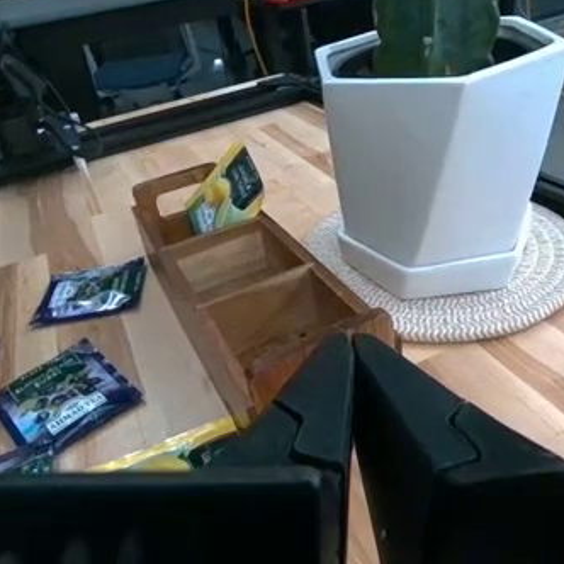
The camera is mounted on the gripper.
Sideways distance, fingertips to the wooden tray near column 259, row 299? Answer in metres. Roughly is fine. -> Around 0.04 metres to the left.
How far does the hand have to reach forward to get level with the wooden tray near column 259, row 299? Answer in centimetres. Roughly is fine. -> That'd be 18 centimetres.
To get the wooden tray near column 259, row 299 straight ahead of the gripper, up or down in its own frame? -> It's down.
